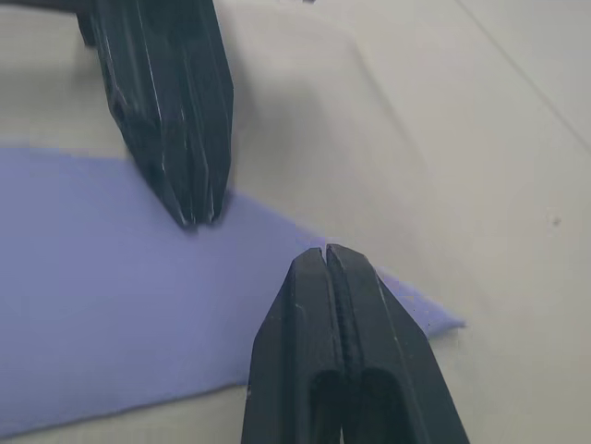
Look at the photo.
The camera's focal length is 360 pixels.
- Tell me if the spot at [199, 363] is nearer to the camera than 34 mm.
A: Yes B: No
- B: No
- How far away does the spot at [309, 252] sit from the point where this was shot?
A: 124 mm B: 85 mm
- B: 85 mm
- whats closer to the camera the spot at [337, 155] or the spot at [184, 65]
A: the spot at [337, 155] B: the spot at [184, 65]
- B: the spot at [184, 65]
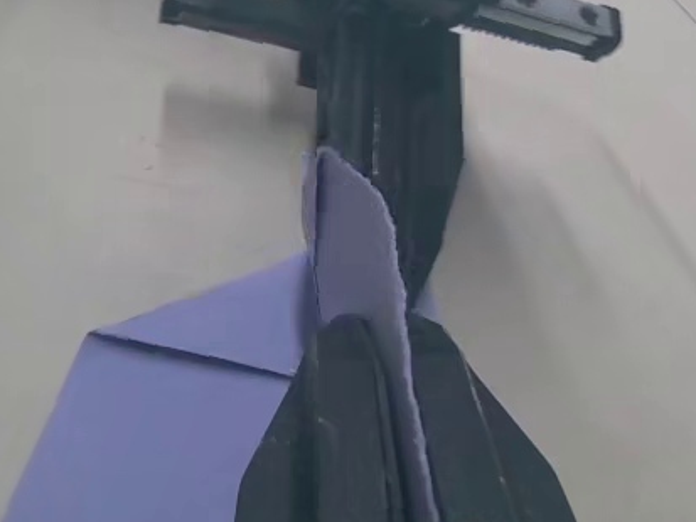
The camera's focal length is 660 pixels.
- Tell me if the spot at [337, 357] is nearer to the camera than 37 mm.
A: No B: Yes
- A: No
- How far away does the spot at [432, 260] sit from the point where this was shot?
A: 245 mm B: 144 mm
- B: 144 mm
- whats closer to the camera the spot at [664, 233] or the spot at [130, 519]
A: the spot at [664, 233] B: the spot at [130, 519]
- B: the spot at [130, 519]
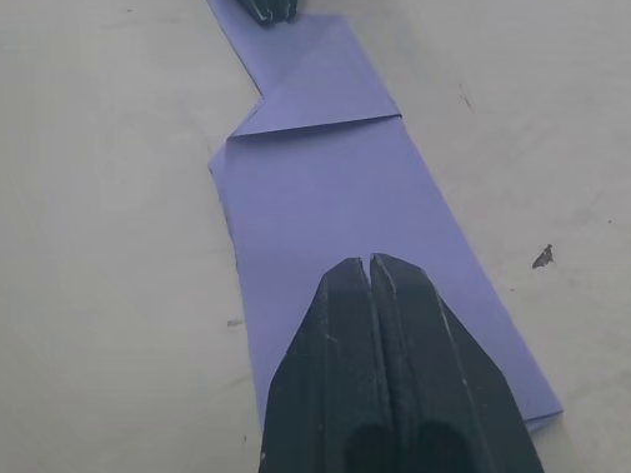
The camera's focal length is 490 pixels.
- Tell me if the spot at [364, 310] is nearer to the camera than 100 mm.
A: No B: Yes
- B: Yes
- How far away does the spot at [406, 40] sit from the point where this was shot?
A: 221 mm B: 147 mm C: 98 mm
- B: 147 mm
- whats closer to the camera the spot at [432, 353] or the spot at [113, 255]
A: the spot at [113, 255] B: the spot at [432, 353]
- B: the spot at [432, 353]
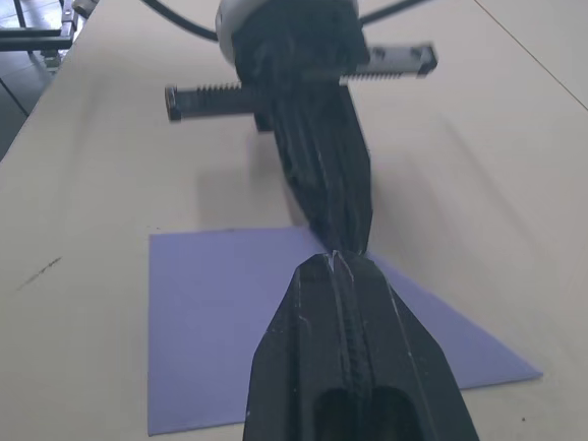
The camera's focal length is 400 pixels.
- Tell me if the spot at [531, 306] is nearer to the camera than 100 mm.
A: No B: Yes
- A: No
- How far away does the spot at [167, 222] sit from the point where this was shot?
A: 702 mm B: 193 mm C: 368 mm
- B: 193 mm
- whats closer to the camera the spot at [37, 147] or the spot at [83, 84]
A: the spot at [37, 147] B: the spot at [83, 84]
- A: the spot at [37, 147]
